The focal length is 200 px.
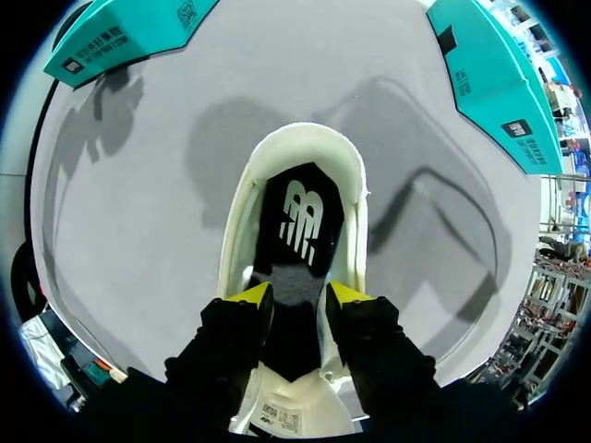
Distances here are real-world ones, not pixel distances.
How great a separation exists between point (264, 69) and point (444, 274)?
34.2 cm

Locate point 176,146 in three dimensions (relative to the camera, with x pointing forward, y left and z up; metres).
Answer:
(0.169, 0.130, 0.070)

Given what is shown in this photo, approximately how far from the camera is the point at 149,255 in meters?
0.172

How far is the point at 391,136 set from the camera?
0.187 meters

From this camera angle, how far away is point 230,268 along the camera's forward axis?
0.106m

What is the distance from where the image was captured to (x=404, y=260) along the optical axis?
0.197m

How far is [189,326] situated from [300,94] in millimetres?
293

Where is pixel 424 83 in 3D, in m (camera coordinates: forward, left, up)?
(0.186, -0.173, 0.180)

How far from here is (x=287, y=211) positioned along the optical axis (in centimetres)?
13.6

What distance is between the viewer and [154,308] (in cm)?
17.6

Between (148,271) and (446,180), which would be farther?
(446,180)

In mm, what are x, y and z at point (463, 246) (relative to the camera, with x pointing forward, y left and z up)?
(206, -235, -49)

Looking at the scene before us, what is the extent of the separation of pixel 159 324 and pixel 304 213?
9.58 inches

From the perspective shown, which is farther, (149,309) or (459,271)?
(459,271)

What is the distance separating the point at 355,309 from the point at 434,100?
0.278m

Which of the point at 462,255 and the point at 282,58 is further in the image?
the point at 462,255

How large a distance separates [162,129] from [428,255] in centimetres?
34.8

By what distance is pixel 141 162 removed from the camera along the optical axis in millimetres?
165

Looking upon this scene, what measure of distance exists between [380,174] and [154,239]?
10.02 inches

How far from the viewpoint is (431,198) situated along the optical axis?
0.641 feet

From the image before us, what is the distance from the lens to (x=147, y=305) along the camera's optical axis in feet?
0.573
